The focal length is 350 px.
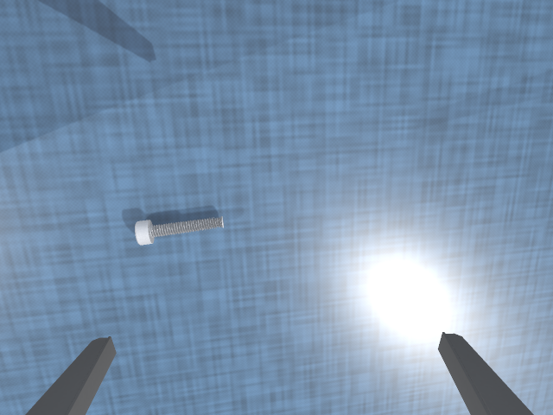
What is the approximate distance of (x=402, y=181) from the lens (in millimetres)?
246

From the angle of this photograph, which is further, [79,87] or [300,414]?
[300,414]

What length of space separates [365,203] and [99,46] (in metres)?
0.192

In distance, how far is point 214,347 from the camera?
255mm

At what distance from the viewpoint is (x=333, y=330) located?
0.268 m

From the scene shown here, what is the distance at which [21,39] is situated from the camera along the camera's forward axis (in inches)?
7.41

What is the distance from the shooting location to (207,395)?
0.870 ft

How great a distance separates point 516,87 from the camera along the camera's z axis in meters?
0.242

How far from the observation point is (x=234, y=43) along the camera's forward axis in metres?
0.206

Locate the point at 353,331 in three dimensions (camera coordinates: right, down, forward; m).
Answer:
(0.061, 0.098, 0.272)

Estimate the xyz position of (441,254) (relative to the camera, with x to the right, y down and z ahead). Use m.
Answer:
(0.128, 0.036, 0.267)

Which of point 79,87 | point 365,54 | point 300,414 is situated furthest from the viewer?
point 300,414

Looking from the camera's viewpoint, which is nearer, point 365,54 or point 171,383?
point 365,54

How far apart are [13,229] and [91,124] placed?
82mm

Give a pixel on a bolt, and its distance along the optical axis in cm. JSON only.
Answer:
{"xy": [151, 231], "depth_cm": 21.6}

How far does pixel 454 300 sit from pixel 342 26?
8.82 inches

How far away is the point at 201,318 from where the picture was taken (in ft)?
0.813

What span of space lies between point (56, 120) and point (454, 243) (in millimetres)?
284
